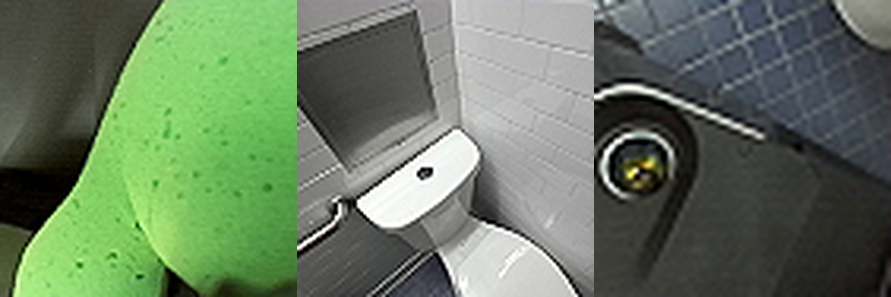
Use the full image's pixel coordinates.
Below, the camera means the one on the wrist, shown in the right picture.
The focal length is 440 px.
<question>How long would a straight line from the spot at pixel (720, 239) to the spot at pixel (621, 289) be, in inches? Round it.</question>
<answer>approximately 3 inches</answer>
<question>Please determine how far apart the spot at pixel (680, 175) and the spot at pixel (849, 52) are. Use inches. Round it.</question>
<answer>approximately 18 inches</answer>
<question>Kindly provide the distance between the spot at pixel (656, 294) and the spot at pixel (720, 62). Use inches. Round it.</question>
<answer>approximately 14 inches</answer>
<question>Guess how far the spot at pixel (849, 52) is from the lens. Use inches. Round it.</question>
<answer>approximately 28 inches</answer>
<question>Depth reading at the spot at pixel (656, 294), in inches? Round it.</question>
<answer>approximately 14 inches</answer>
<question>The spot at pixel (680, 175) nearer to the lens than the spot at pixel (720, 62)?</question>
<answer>yes</answer>
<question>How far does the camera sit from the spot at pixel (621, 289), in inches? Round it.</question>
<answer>approximately 14 inches</answer>
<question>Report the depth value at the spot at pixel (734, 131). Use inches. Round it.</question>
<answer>approximately 15 inches</answer>
